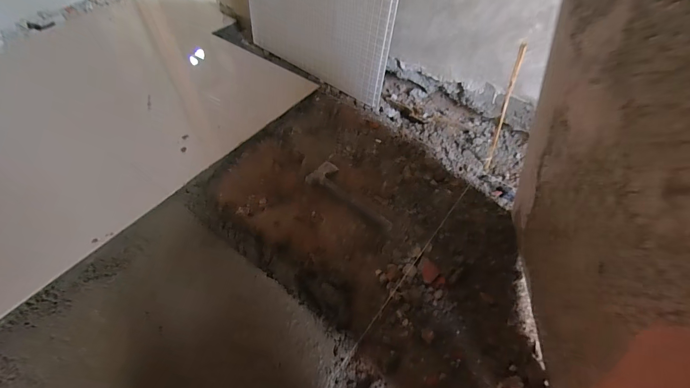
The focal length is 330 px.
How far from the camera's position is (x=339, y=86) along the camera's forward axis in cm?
116.2

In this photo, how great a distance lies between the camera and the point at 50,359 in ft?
2.059

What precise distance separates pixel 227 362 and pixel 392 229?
0.454 m

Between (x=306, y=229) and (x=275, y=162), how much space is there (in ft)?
0.832

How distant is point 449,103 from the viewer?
1056mm

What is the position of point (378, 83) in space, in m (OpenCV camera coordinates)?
(0.105, -0.348, 1.034)

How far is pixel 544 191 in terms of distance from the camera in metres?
0.584

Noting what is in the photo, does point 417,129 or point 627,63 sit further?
point 417,129

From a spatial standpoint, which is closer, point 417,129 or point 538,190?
point 538,190

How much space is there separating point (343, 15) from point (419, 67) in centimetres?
27.6

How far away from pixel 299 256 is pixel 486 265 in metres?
0.433

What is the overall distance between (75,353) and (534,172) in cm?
94.6

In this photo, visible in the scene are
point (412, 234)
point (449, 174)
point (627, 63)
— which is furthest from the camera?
point (449, 174)

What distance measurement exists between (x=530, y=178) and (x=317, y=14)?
81.9 centimetres

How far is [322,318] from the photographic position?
67.4 cm

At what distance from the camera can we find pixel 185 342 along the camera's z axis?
65.7 cm

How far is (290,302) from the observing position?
0.692 meters

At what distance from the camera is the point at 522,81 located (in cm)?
85.1

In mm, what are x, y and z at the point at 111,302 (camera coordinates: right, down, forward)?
(-495, 229, 696)

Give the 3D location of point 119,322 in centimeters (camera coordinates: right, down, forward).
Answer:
(-46.0, 26.2, 67.0)

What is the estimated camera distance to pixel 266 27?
1217 mm

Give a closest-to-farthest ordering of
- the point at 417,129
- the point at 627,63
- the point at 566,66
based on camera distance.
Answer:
the point at 627,63
the point at 566,66
the point at 417,129

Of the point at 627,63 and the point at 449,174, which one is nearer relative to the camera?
the point at 627,63
